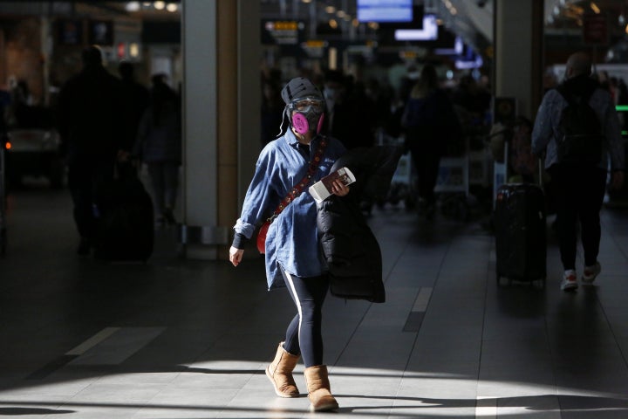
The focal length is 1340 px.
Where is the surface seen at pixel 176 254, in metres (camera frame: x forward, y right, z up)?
(13.40, -1.37, -0.45)

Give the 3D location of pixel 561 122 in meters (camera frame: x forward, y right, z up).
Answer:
(10.60, 1.96, 0.69)

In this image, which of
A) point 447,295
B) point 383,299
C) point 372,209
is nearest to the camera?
point 383,299

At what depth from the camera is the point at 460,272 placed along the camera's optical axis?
11.9 metres

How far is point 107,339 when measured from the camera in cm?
876

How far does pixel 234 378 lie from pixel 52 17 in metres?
33.9

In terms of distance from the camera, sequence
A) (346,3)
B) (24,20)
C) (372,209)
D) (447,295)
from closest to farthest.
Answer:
1. (447,295)
2. (372,209)
3. (24,20)
4. (346,3)

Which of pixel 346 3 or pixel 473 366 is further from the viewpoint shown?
pixel 346 3

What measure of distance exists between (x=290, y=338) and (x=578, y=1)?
65.5ft

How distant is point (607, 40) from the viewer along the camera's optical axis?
76.3 feet

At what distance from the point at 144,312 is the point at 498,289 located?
2927 mm

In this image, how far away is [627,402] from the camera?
676 centimetres

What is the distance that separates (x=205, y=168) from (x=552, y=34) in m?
30.7

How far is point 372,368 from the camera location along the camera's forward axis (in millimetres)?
7668

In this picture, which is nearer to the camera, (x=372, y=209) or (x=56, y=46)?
(x=372, y=209)

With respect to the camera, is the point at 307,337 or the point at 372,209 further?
the point at 372,209

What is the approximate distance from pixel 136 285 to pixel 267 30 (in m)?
34.6

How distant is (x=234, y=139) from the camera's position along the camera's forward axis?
42.0 feet

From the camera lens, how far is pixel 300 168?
22.1ft

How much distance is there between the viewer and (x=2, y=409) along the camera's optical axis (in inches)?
265

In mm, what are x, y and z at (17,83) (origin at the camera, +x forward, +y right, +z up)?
(26312, -5818, 2476)

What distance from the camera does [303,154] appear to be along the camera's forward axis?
6773 millimetres

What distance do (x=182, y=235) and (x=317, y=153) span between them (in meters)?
6.40
